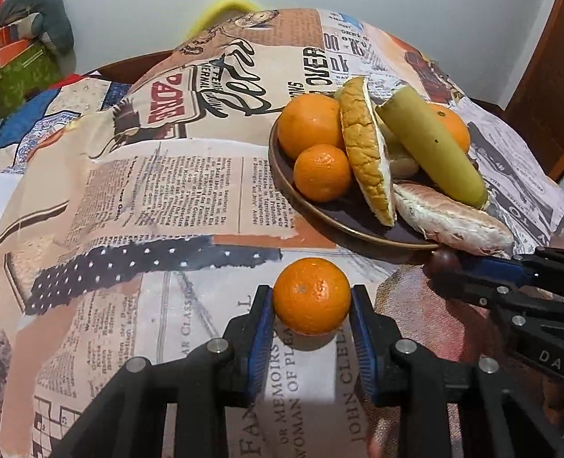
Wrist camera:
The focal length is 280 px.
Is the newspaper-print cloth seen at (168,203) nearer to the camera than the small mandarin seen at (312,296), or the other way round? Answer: small mandarin
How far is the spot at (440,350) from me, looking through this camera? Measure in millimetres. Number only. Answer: 129
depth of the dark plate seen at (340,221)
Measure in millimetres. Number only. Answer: 168
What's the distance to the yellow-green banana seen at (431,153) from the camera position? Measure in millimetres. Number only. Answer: 166
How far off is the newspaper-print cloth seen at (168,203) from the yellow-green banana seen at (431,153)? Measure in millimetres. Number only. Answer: 183
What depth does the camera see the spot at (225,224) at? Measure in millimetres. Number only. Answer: 172
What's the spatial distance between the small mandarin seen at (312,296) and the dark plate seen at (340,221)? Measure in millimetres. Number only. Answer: 73
